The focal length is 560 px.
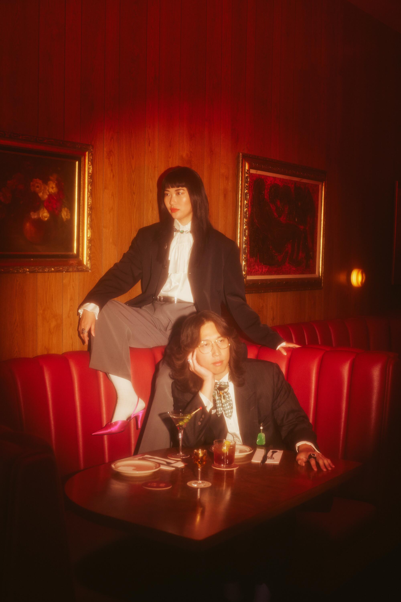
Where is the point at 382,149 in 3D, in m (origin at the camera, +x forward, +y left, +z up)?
(5.73, -1.85, 1.54)

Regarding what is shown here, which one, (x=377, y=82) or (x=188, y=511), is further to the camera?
(x=377, y=82)

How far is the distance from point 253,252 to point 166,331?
1.35 metres

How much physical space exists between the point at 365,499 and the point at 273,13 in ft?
11.8

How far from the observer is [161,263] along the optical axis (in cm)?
326

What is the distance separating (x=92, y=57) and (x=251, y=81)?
147 cm

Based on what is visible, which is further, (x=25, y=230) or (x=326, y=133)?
(x=326, y=133)

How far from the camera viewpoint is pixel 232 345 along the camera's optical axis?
258 cm

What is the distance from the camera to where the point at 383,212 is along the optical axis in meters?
5.78

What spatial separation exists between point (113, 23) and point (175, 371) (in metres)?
2.04

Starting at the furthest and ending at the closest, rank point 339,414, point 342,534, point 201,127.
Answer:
point 201,127
point 339,414
point 342,534

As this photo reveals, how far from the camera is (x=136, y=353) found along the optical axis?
3062 mm

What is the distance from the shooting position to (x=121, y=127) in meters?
3.28

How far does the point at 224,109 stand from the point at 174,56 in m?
0.55

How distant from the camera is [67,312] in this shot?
3.10m

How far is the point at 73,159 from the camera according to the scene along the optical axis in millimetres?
3043

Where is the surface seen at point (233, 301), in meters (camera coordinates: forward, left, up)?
(3.40, -0.20, 0.00)

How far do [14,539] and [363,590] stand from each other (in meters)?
1.90

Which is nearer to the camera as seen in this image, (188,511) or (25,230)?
(188,511)

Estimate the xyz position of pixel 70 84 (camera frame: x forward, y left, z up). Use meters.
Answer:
(3.00, 0.69, 1.15)

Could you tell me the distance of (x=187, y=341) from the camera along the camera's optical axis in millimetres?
2543

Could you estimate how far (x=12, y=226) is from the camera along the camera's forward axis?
279 cm

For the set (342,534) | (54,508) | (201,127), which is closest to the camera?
(54,508)
